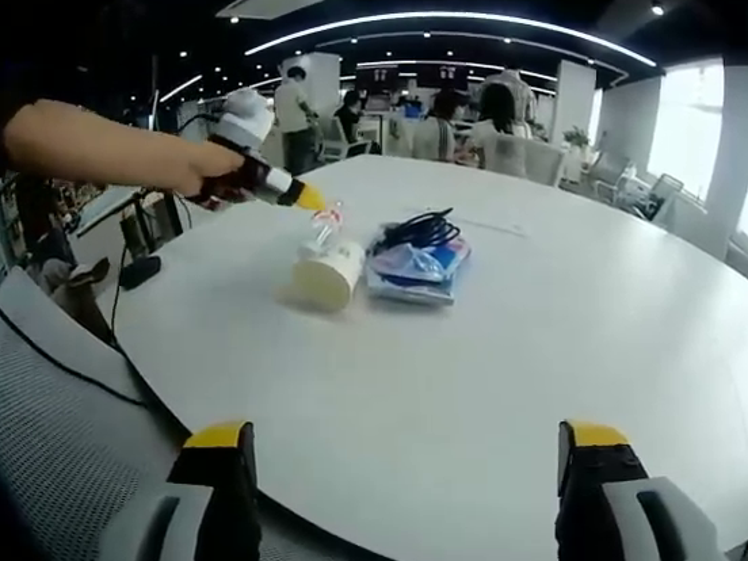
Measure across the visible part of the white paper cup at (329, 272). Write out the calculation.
Physical span: about 6.7 cm
Edge pixels: (300, 261), (355, 282)
Span in pixels = sqrt((355 - 300)^2 + (282 - 261)^2) = 59 px
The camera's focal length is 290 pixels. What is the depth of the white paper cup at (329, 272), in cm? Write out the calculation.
Depth = focal length * physical span / span in pixels = 290 * 6.7 / 59 = 32.9 cm
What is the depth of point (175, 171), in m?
0.202
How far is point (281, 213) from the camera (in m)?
0.589
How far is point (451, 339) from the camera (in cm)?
30.4
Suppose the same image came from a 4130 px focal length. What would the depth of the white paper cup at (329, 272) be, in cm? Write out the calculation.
Depth = focal length * physical span / span in pixels = 4130 * 6.7 / 59 = 469.0 cm
